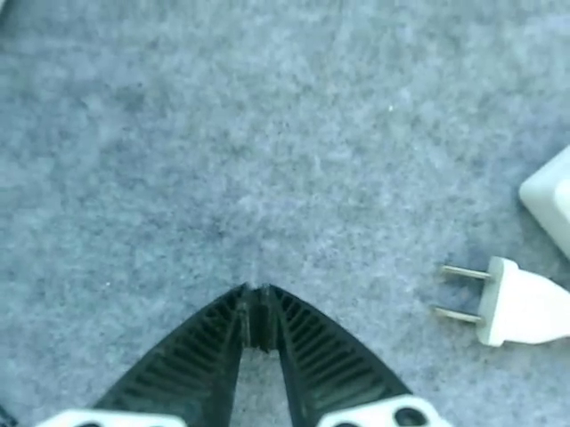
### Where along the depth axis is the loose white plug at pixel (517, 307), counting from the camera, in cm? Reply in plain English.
The depth is 10.6 cm.

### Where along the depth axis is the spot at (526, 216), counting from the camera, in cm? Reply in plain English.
The depth is 11.7 cm.

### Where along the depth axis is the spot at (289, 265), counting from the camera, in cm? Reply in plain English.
The depth is 11.9 cm.

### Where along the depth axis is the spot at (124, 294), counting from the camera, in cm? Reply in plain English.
The depth is 11.9 cm.

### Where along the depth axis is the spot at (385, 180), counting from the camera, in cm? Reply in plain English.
The depth is 11.7 cm.

